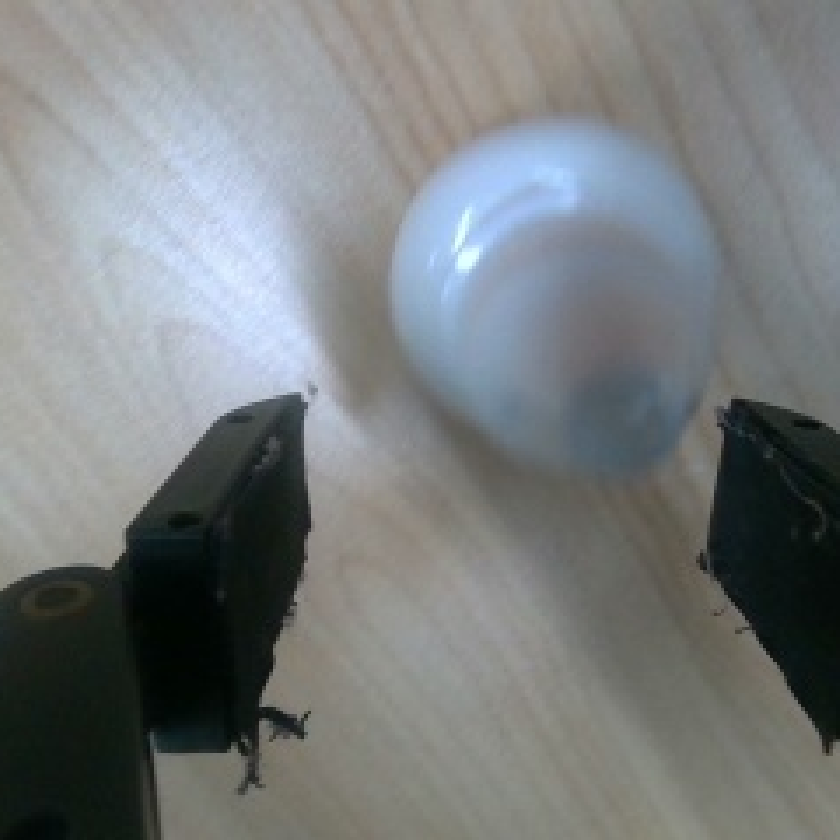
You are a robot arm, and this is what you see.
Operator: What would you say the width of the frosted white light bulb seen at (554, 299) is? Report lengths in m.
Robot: Approximately 0.052 metres
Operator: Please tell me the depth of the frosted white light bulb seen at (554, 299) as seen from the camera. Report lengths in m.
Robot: Approximately 0.121 metres
